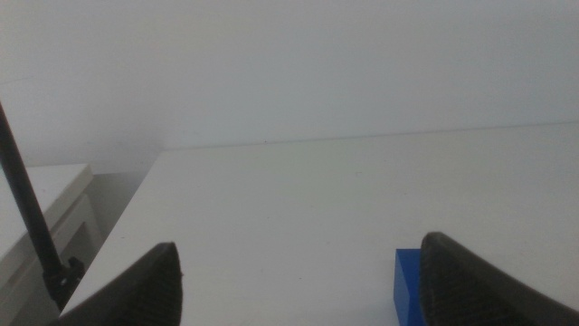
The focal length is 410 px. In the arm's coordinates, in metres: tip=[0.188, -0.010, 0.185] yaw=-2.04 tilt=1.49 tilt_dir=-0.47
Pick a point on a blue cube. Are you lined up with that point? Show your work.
Blue cube: pixel (407, 300)
Going straight down, the gripper lands: below the image
Error right in the image ≈ 0.073 m
Error up in the image ≈ 0.124 m
Image right, in the arm's axes = (cos(yaw), sin(yaw)) = (cos(-2.04), sin(-2.04)) = (-0.452, -0.892)
Image up, in the arm's axes = (-sin(yaw), cos(yaw)) = (0.892, -0.452)
Move = error right × image right + error up × image up = 0.073 × (-0.452, -0.892) + 0.124 × (0.892, -0.452) = (0.078, -0.121) m
Goal = tip + move = (0.188, -0.010) + (0.078, -0.121) = (0.266, -0.131) m
Length of the move = √(0.078² + (-0.121)²) = 0.144 m
Lined up (within 0.02 m)? 0.144 ≥ 0.02, so no
